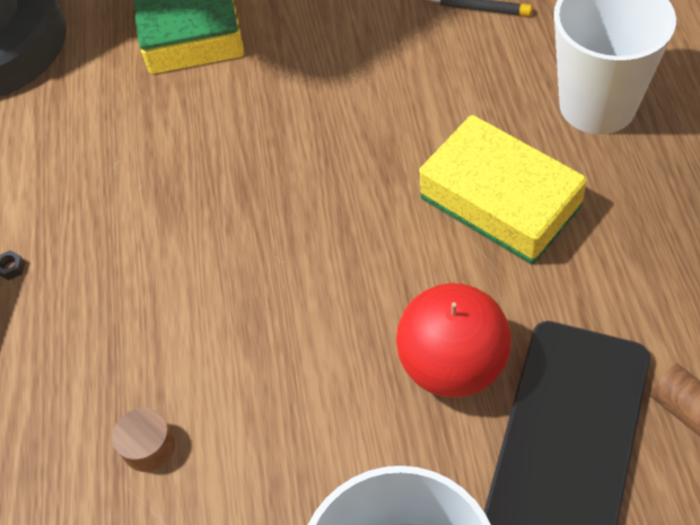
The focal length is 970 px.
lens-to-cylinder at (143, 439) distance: 55 centimeters
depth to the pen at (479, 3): 74 centimeters
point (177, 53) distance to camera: 72 centimeters
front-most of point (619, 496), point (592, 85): Point (619, 496)
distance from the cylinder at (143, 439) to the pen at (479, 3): 41 centimeters
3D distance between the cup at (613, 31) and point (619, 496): 32 centimeters
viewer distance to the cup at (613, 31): 66 centimeters
